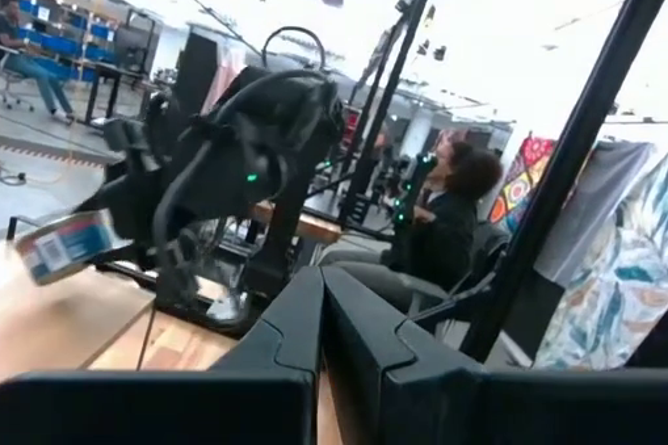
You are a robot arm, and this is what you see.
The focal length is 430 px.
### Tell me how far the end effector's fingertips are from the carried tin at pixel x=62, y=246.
0.378 metres

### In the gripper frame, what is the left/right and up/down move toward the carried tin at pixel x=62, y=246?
left 0.228 metres and down 0.116 metres

